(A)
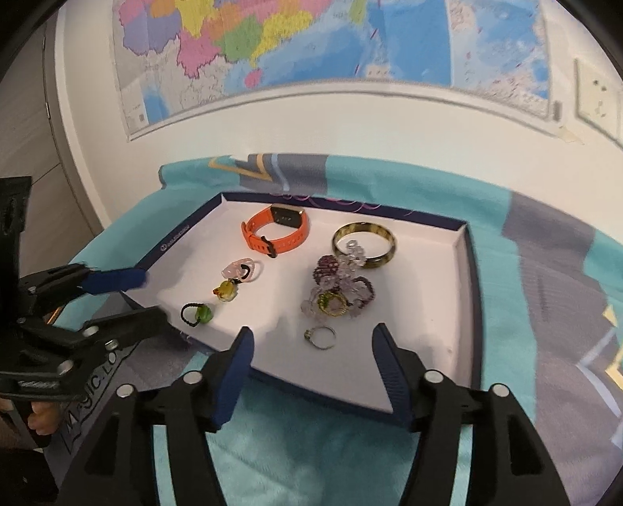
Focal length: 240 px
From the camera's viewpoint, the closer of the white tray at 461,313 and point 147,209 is the white tray at 461,313.
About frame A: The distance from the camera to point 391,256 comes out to two hundred twelve millimetres.
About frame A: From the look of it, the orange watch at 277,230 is two hundred sixty-nine millimetres from the camera.
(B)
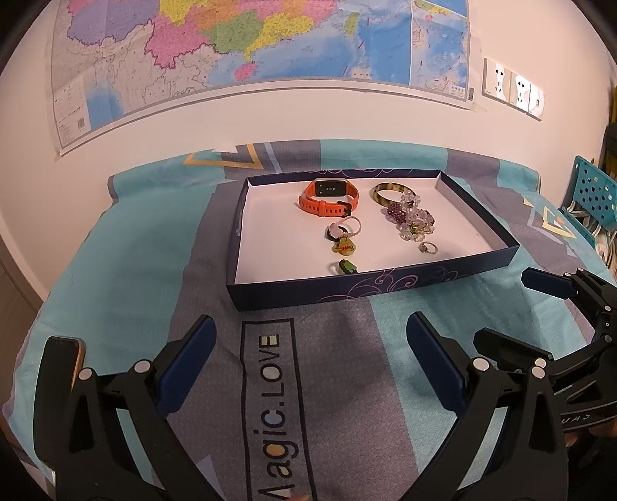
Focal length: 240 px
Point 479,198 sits three hundred twenty-one millimetres from the camera.
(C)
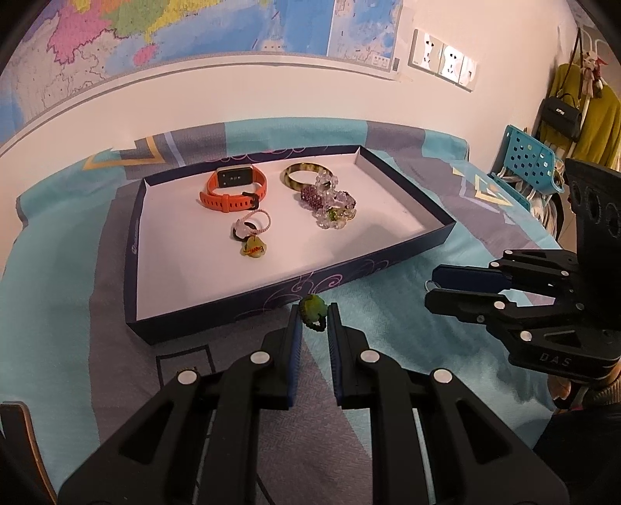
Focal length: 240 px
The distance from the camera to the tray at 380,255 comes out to one hundred seventy-nine millimetres.
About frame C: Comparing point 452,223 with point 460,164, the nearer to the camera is point 452,223.
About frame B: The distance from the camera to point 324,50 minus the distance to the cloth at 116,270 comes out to sixty-nine millimetres.
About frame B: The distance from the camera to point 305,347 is one hundred fifty-nine millimetres.
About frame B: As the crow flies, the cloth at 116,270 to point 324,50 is four hundred thirty-one millimetres.
